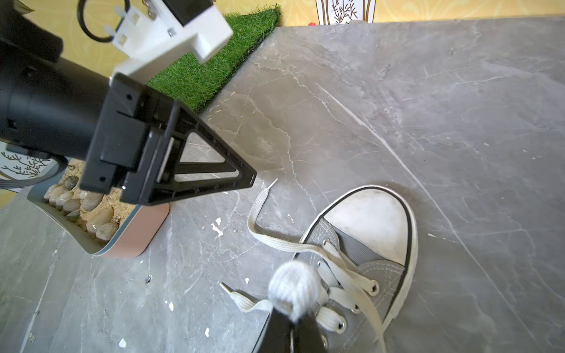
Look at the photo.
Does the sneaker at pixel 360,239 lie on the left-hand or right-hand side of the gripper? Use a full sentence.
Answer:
With the gripper as reference, the sneaker at pixel 360,239 sits to the right.
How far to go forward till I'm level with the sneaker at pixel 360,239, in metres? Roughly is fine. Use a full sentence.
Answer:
The gripper's remaining advance to be level with the sneaker at pixel 360,239 is 0.06 metres.
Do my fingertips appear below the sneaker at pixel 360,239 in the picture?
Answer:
Yes.
